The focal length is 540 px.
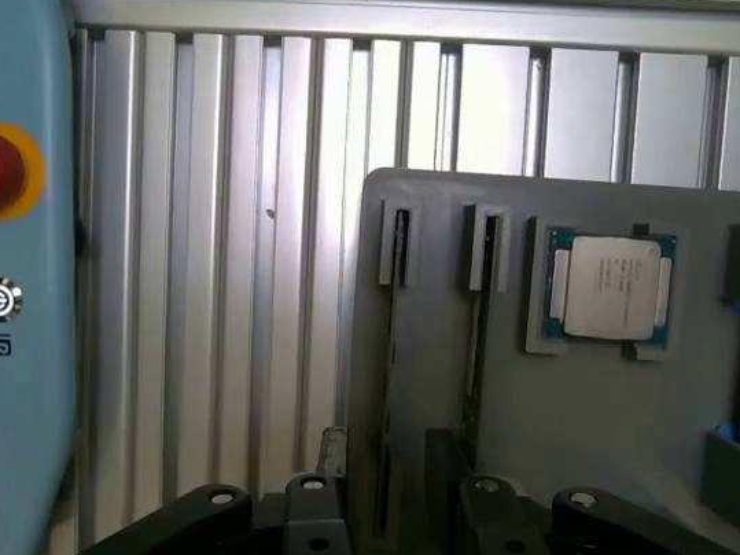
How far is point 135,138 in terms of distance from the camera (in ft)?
0.798

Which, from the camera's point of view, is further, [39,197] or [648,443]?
[648,443]

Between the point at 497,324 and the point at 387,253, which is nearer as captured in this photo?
the point at 387,253

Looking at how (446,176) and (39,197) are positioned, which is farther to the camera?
(446,176)

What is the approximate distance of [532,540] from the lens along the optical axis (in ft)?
0.281

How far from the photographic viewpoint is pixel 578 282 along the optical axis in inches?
9.01

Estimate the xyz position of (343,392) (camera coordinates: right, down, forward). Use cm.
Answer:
(-1.2, 5.3, 25.1)

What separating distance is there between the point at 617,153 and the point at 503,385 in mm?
117

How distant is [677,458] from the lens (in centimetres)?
24.7

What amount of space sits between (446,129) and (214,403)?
166mm

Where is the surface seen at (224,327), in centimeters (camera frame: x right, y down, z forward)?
(-6.8, 2.3, 24.8)

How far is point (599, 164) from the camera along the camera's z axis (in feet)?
0.812

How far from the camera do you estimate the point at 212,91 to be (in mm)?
242

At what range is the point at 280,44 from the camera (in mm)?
245

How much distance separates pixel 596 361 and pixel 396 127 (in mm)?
138

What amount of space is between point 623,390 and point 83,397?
24.9 centimetres

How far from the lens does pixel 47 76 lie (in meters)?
0.198
